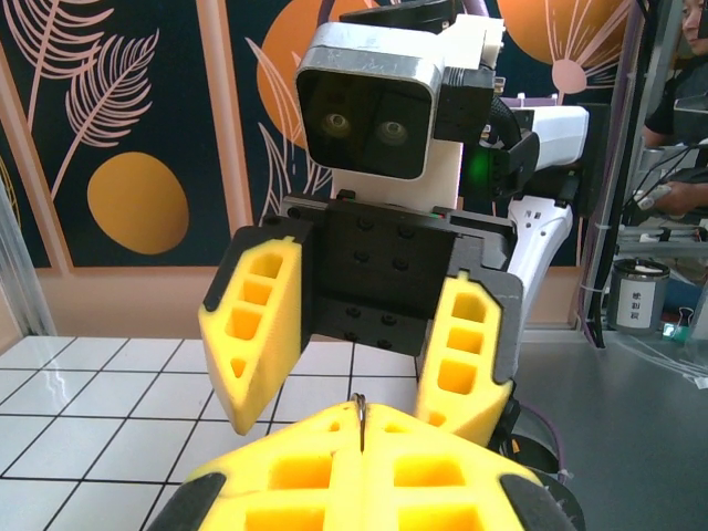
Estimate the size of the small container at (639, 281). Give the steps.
True span ≈ 12.5 cm
Edge pixels: (629, 334), (643, 260)
Span in pixels = √((643 - 629)² + (334 - 260)²) = 75 px
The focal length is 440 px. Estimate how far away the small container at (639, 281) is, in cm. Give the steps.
Distance from the camera = focal length · true span / span in pixels = 440 · 12.5 / 75 = 73.3 cm
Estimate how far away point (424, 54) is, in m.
0.123
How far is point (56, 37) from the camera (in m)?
0.652
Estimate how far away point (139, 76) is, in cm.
66.5
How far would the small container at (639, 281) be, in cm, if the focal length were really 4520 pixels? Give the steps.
Distance from the camera = focal length · true span / span in pixels = 4520 · 12.5 / 75 = 753.3 cm
